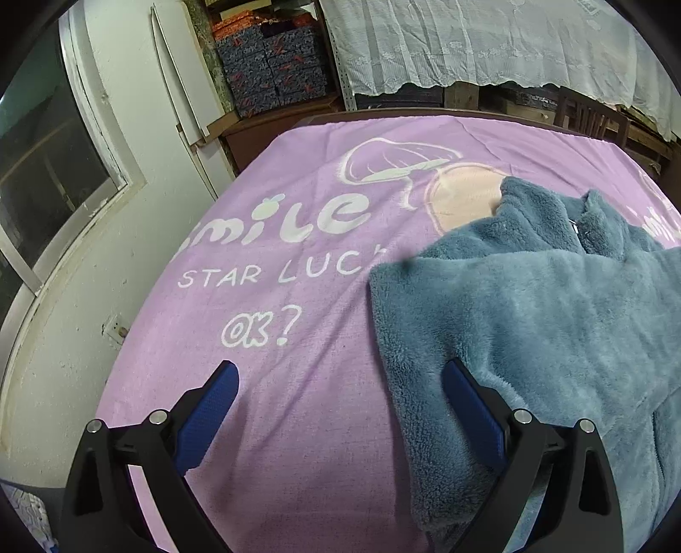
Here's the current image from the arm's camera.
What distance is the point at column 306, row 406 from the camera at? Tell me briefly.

The depth is 13.4 centimeters.

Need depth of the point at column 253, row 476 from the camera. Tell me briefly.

Maybe 11.0 centimeters.

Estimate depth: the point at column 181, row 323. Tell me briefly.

Somewhere near 19.0 centimeters.

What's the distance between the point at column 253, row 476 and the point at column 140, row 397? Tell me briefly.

It comes to 12.0 centimeters.

